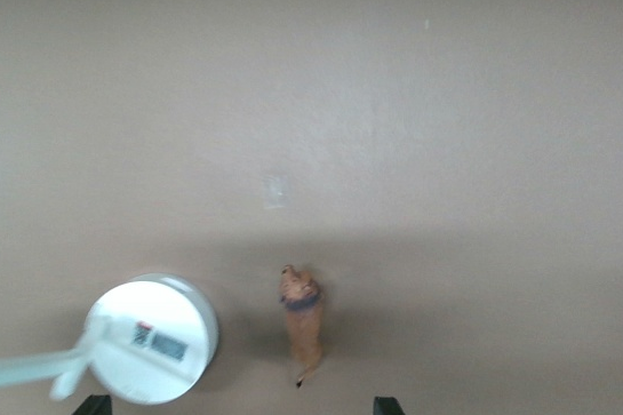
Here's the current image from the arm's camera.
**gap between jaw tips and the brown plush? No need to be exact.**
0.18 m

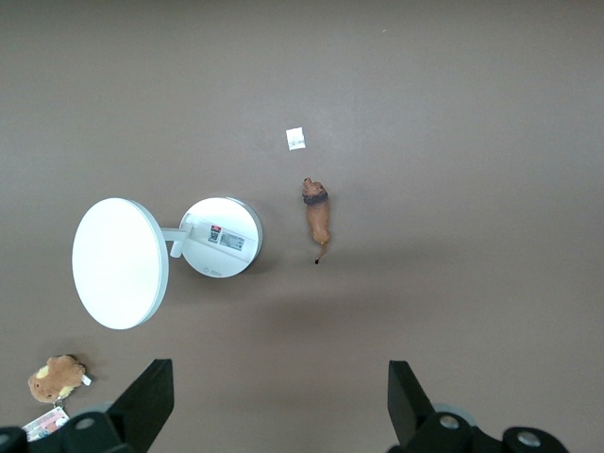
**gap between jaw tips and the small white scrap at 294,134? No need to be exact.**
0.42 m

